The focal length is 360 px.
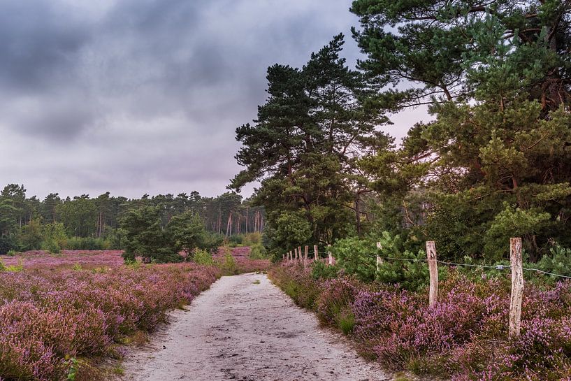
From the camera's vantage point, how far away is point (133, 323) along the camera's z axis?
818 cm

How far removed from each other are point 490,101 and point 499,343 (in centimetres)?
833

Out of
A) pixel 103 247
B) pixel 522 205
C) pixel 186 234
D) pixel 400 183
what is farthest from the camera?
pixel 103 247

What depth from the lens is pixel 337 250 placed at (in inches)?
503

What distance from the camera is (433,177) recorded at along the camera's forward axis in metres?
14.3

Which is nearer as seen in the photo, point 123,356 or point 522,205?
point 123,356

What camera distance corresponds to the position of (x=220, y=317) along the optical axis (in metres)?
11.9

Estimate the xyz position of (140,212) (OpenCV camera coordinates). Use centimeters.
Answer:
(-1654, 246, 4128)

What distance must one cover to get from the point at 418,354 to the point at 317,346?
8.84 feet

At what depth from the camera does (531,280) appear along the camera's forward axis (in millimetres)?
7555

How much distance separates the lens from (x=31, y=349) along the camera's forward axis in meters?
4.57

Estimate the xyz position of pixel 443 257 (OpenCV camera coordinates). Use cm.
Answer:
(593, 252, 1363)

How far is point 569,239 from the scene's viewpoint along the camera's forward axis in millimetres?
11320

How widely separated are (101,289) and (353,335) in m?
6.62

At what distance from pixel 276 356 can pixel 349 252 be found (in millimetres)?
4175

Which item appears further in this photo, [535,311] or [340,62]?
[340,62]

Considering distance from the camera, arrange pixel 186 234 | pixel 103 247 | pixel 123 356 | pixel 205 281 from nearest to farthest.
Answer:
pixel 123 356 < pixel 205 281 < pixel 186 234 < pixel 103 247

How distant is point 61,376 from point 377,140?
2677cm

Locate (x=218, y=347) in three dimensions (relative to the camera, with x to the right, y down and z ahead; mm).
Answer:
(-1441, 3362, 7793)

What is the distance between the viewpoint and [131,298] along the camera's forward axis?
899cm

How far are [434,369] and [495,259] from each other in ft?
23.5

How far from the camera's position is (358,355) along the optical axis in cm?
663

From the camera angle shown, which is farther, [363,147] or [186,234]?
[186,234]
